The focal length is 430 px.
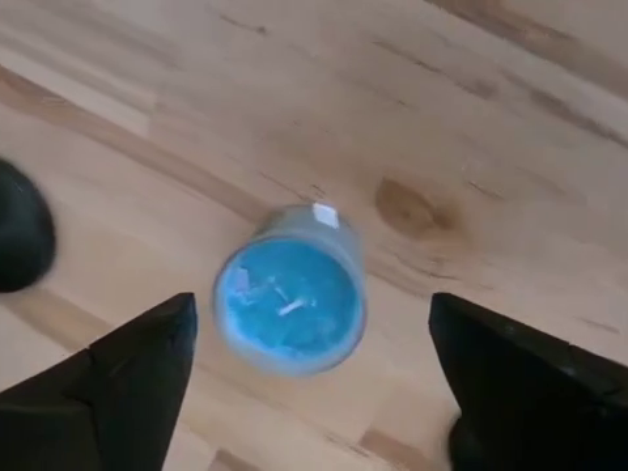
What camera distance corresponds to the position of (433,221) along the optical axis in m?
0.170

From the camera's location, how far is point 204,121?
0.169 meters

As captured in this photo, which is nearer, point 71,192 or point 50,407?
point 50,407

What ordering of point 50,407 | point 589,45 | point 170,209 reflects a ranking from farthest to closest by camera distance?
point 170,209, point 589,45, point 50,407

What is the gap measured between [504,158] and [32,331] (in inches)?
9.67

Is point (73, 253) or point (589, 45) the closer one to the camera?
point (589, 45)

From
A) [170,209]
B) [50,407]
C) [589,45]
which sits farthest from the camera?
[170,209]

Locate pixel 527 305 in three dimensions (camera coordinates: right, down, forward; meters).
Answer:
(0.086, 0.028, 0.177)

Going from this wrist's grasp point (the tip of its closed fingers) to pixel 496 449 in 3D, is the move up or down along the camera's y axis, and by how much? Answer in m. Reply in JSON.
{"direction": "down", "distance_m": 0.022}

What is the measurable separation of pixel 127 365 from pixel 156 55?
0.138m

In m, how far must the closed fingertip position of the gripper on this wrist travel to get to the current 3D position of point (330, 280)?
0.033

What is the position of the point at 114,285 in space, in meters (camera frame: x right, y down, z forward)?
(-0.099, 0.025, 0.202)

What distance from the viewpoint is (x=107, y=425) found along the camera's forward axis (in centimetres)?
5.9

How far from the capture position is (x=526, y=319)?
0.589ft

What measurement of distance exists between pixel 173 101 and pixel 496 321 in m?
0.143

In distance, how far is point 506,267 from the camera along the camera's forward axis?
6.81 inches

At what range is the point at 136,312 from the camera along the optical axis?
206 millimetres

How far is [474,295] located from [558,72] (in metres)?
0.086

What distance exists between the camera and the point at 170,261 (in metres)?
0.193

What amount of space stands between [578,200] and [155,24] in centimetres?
17.2

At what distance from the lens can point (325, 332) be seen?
0.148 metres

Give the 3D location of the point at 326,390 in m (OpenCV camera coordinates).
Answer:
(0.006, 0.074, 0.204)

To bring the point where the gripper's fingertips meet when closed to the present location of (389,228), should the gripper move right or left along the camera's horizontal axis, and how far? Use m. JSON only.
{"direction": "right", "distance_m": 0.028}

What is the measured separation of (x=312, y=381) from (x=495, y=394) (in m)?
0.132

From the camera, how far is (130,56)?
164mm

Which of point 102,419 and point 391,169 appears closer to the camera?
point 102,419

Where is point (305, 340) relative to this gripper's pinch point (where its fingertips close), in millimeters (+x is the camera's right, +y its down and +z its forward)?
(-5, 18, 39)
